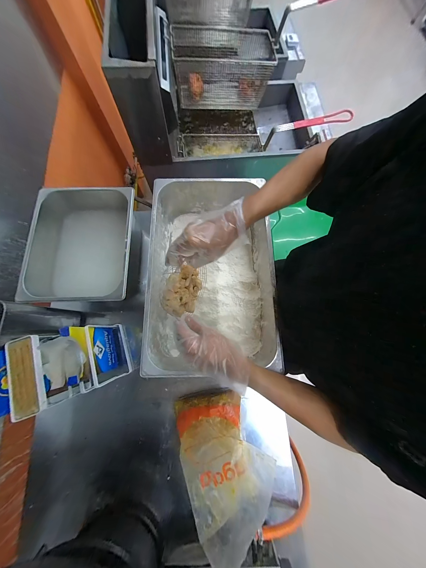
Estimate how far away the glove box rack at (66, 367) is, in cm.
46.3
